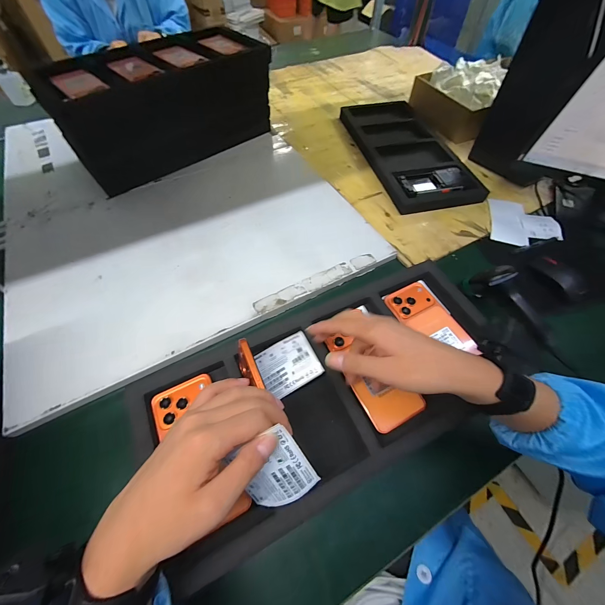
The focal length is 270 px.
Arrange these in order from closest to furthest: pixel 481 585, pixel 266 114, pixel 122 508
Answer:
pixel 122 508
pixel 481 585
pixel 266 114

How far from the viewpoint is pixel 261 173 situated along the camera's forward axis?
692 millimetres

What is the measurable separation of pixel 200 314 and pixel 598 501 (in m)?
0.548

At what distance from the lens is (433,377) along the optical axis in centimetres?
26.8

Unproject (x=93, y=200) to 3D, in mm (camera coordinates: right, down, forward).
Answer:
(-483, -235, 632)

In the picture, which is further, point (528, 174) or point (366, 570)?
point (528, 174)

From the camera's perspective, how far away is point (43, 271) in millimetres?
521

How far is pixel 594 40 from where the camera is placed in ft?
1.591

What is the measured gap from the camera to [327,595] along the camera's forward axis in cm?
31.3

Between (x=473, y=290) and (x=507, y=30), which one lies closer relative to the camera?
(x=473, y=290)

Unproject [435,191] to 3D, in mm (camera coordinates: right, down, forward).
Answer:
(322, -269, 665)

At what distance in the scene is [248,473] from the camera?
0.207 metres

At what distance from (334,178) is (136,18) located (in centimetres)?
110.9

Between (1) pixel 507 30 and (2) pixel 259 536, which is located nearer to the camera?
(2) pixel 259 536

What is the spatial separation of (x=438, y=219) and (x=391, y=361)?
1.635ft

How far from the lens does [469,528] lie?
1.451 ft

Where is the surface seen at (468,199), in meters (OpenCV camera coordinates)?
(0.403, -0.249, 0.665)

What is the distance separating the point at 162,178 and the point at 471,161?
83.0 centimetres

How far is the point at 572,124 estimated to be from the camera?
528 mm

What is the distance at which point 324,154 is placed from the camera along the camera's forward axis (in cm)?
77.6

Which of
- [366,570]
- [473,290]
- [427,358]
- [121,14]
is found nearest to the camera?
[427,358]

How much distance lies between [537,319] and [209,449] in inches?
21.22

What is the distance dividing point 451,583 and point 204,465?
16.76 inches
